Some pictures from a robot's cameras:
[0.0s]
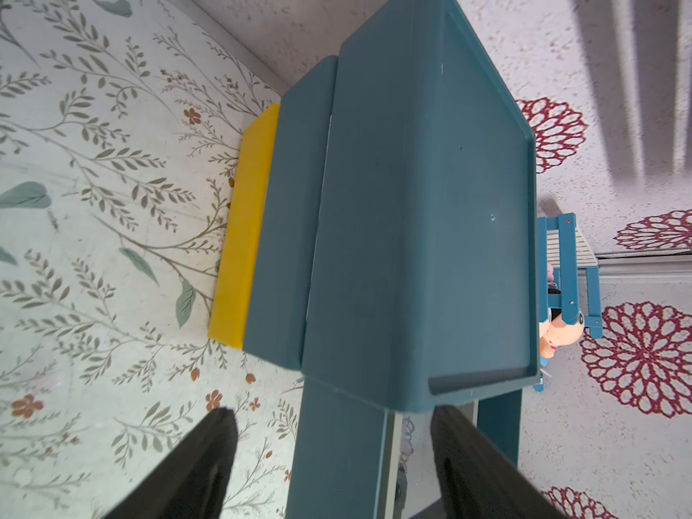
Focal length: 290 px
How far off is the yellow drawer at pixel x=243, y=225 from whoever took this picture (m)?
0.248 m.
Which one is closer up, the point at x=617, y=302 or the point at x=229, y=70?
The point at x=229, y=70.
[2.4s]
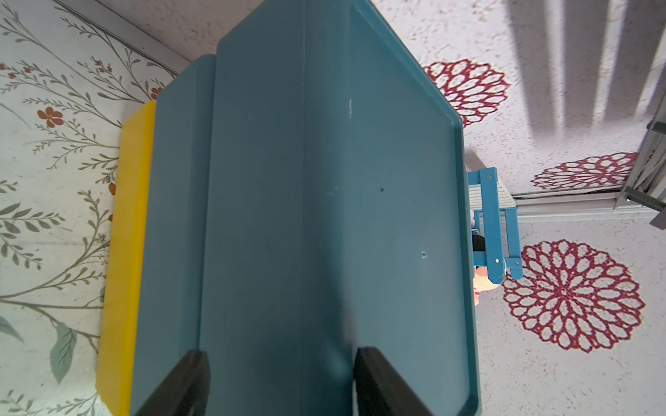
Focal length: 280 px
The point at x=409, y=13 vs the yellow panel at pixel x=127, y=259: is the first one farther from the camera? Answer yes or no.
Yes.
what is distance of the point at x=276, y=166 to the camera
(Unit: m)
0.100 m.
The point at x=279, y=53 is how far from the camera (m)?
0.107 m.
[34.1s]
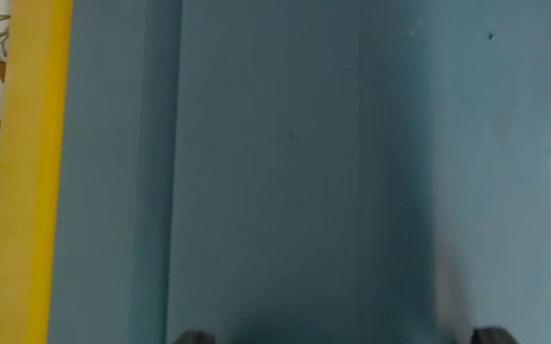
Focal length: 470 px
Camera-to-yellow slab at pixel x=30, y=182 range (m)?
0.189 m.
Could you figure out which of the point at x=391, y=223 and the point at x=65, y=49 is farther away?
The point at x=65, y=49.
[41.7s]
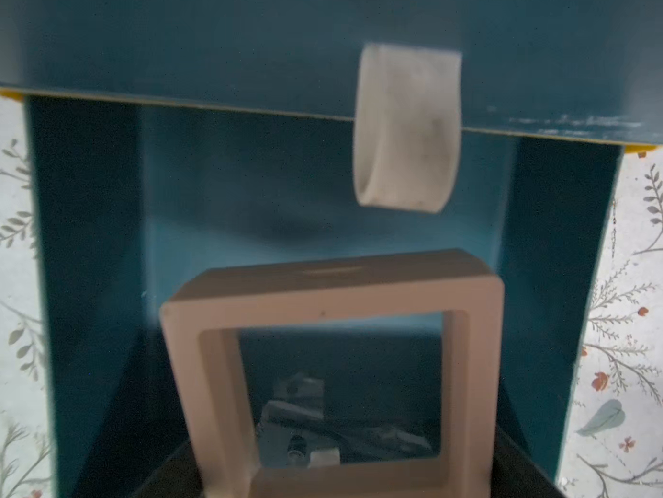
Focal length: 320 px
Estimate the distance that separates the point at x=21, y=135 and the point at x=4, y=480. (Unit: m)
0.159 m.
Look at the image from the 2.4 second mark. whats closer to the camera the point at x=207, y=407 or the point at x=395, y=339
The point at x=207, y=407.
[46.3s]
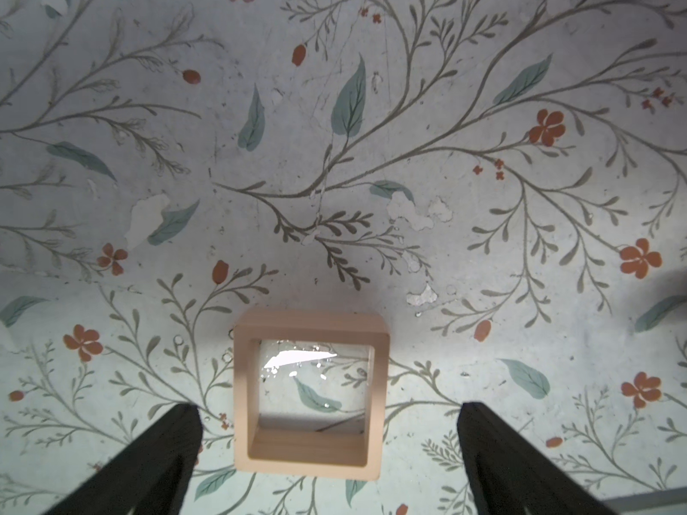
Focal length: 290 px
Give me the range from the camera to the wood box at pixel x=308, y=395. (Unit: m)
0.149 m.
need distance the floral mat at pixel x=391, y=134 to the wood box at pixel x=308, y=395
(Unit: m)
0.128 m.
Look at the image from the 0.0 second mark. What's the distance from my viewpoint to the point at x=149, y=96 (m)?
0.246 m.
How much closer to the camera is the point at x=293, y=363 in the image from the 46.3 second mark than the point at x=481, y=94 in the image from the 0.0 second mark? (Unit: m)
0.042 m.
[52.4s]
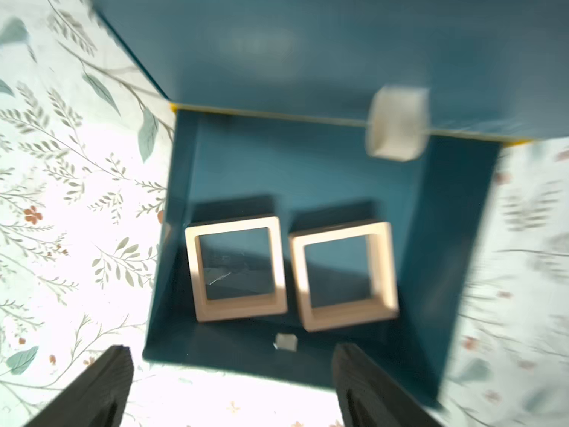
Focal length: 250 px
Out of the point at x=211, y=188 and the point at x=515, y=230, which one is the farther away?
The point at x=515, y=230.
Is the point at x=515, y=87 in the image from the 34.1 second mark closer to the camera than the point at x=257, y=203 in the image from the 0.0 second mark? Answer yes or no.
Yes.
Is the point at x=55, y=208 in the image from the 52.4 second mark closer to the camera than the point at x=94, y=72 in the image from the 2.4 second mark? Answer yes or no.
Yes.
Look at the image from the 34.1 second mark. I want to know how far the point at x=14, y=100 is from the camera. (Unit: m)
0.210 m.
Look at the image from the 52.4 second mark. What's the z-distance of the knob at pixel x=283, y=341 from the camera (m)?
0.186 m.
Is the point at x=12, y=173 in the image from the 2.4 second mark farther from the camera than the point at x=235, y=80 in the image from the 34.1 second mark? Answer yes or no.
Yes.
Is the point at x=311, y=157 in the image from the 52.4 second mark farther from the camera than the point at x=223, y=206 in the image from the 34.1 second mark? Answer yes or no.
Yes.
